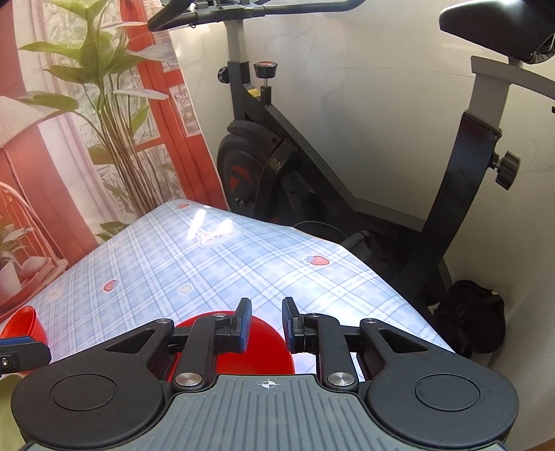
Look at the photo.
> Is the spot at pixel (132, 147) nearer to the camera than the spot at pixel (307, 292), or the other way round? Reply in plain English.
Between the spot at pixel (307, 292) and the spot at pixel (132, 147), the lens is nearest to the spot at pixel (307, 292).
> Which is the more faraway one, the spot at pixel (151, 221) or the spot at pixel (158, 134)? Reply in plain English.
Checking the spot at pixel (151, 221) against the spot at pixel (158, 134), the farther from the camera turns out to be the spot at pixel (158, 134).
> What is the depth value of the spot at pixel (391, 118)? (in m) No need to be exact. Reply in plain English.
The depth at the spot at pixel (391, 118) is 0.62 metres.
